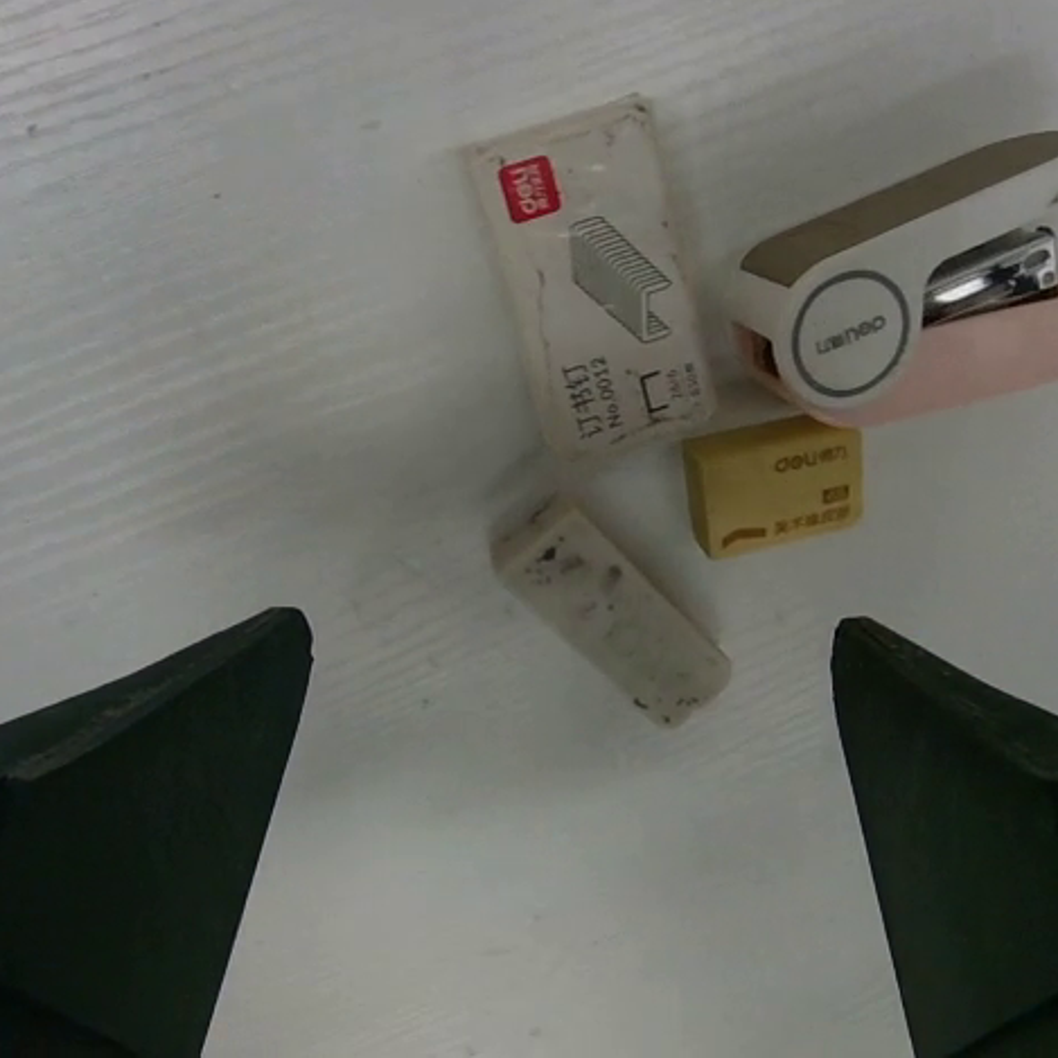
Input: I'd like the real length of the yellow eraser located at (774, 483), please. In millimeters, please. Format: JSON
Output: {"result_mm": 33}
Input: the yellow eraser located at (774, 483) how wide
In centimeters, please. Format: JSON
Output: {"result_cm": 2.3}
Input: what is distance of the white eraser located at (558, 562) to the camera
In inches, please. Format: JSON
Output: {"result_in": 6.5}
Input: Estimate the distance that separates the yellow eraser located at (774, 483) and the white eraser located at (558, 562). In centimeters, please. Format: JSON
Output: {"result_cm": 4.3}
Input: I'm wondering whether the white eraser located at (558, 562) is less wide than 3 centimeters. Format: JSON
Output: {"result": true}
